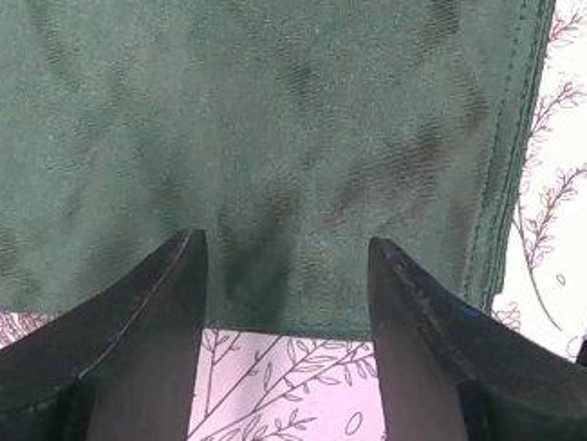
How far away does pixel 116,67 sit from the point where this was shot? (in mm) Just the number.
175

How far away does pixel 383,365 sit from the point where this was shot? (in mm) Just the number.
125

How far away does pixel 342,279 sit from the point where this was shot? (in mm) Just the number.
200

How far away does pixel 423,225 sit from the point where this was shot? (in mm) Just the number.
202

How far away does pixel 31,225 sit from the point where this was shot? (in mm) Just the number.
184

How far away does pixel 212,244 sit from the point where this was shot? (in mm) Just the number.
191

